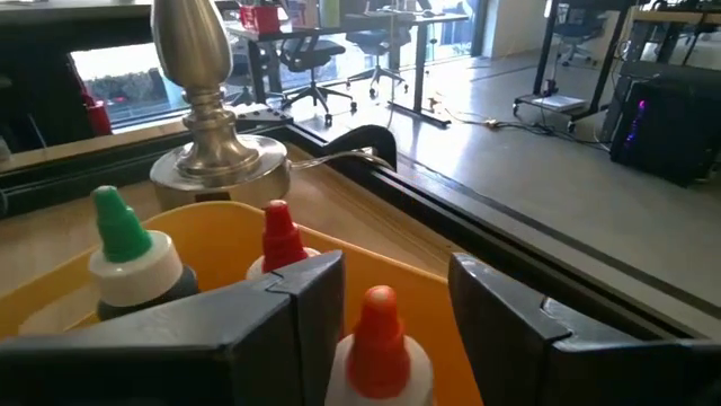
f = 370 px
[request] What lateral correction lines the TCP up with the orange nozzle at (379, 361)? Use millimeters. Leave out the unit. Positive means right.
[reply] -7
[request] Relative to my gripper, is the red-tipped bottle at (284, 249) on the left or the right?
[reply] left
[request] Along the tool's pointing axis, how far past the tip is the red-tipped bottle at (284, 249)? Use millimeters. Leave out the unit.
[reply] 9
